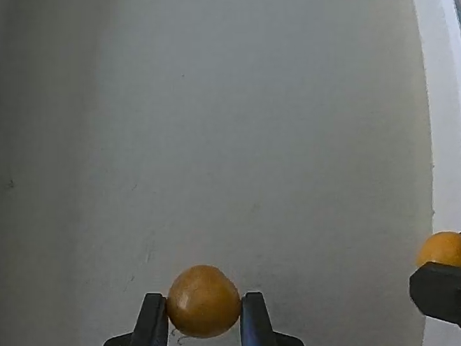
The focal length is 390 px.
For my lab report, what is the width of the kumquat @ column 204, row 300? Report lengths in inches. Approximately 0.9 in
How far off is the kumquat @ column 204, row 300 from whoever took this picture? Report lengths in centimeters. Approximately 12.4 cm
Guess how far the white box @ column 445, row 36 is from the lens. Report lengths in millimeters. Approximately 161 mm
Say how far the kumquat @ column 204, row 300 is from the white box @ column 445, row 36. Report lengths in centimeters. Approximately 17.3 cm
